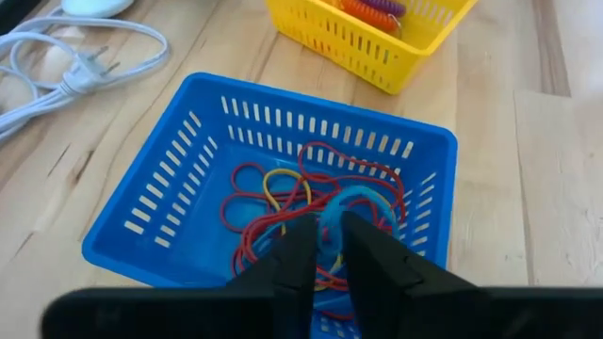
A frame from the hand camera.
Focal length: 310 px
Where's the blue bin near x=123, y=250 relative to the claw, left or right?
left
how far forward must the claw go to be level with the blue bin near x=123, y=250
(Unit: millimetres)
approx. 28 millimeters
Up or down, going by the wrist camera, to point the end effector at the blue bin near x=123, y=250?
down
